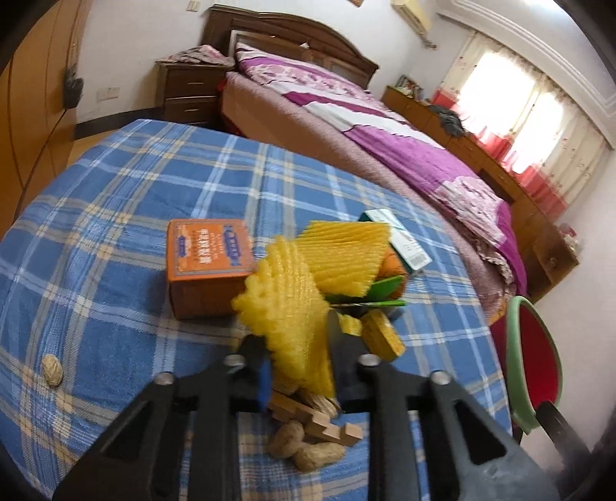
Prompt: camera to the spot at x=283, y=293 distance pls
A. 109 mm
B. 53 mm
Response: A

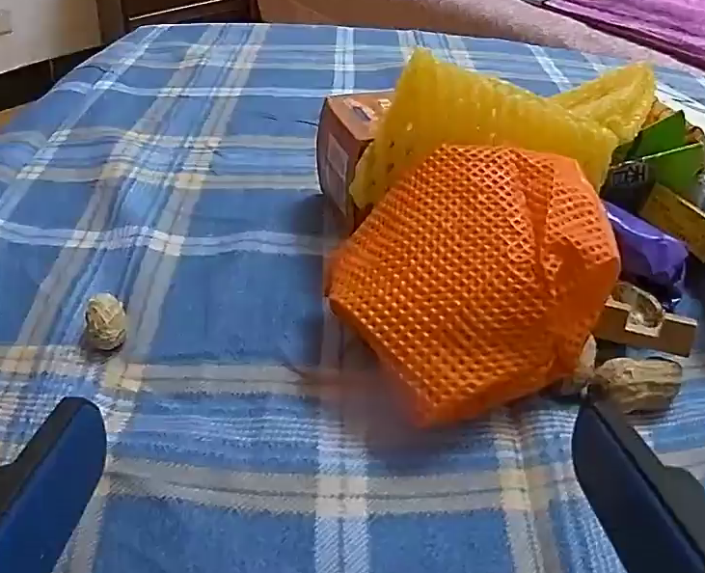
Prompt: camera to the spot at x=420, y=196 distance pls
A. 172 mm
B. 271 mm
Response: A

